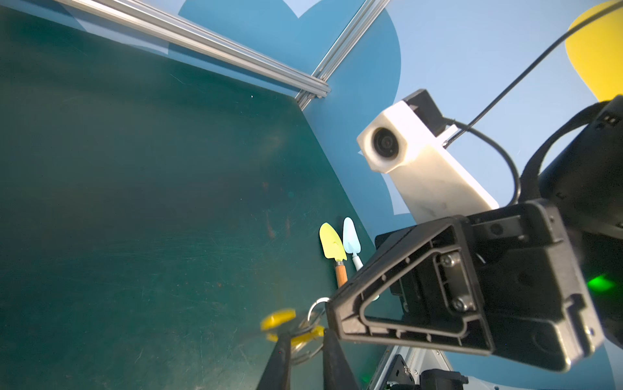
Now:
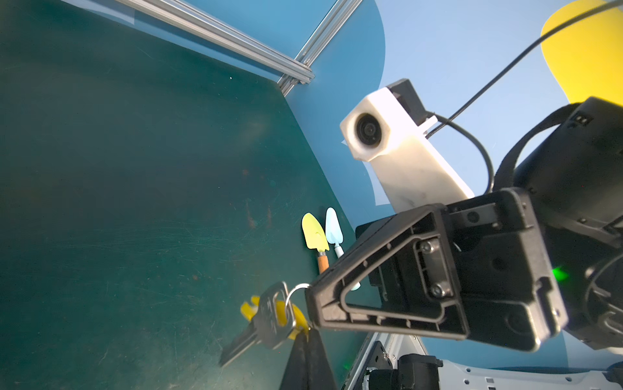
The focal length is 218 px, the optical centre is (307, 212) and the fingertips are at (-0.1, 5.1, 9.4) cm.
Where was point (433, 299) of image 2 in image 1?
[455, 313]
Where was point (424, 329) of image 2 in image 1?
[446, 343]
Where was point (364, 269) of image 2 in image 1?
[383, 283]
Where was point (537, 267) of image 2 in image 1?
[567, 284]
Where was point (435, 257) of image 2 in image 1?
[456, 270]
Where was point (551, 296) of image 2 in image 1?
[584, 314]
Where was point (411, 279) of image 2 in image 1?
[432, 292]
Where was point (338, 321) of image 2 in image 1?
[358, 334]
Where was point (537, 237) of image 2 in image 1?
[567, 251]
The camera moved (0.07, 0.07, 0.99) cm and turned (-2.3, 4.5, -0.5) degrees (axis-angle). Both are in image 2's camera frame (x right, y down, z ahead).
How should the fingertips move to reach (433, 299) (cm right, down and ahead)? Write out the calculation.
In image 1: (455, 313)
Lens distortion: small
Corrected for the turn = (455, 313) rotated by (2.3, -4.5, 0.5) degrees = (428, 299)
Disparity in x = 428 - 433 = -5 px, too small to triangulate
Depth ≈ 11.4 cm
Right of the camera ≈ 6.6 cm
Down from the camera ≈ 4.2 cm
Offset = (right, down, depth) - fingertips = (6.6, 4.2, 11.4) - (-0.1, 5.1, 9.4) = (6.7, -0.9, 2.0) cm
Is that point where the fingertips would close? no
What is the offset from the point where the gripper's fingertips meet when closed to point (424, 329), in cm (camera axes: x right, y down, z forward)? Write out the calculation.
In image 1: (446, 343)
Lens distortion: small
Corrected for the turn = (446, 343) rotated by (2.3, -4.5, 0.5) degrees = (419, 327)
Disparity in x = 419 - 424 = -5 px, too small to triangulate
Depth ≈ 11.2 cm
Right of the camera ≈ 6.1 cm
Down from the camera ≈ 5.5 cm
Offset = (right, down, depth) - fingertips = (6.1, 5.5, 11.2) - (-0.1, 5.1, 9.4) = (6.2, 0.4, 1.8) cm
Is that point where the fingertips would close? no
